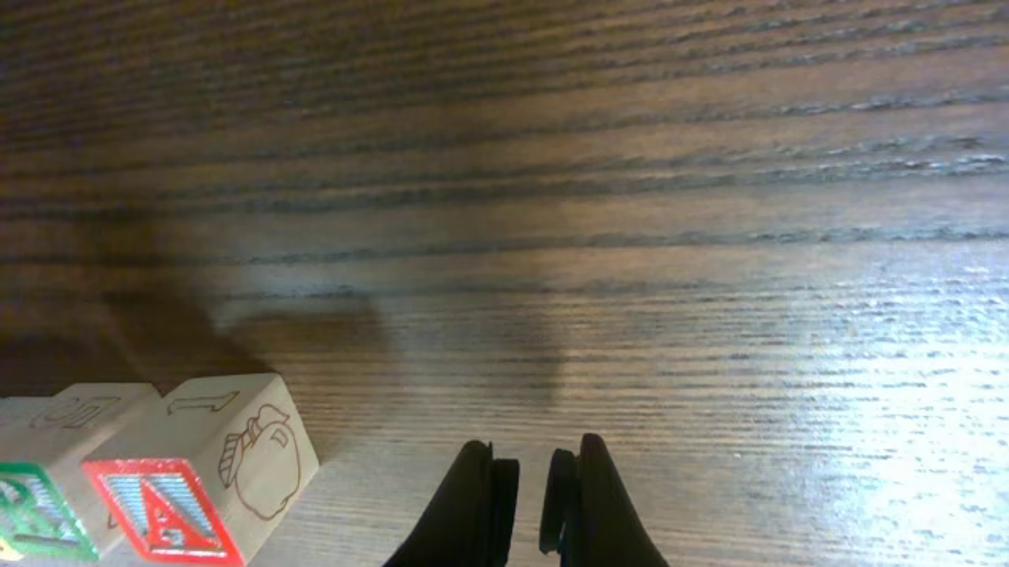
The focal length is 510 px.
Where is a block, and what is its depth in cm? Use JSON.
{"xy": [201, 478], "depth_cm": 10.1}
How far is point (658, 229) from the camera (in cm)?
9.3
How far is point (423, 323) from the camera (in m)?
0.110
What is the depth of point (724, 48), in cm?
8.0
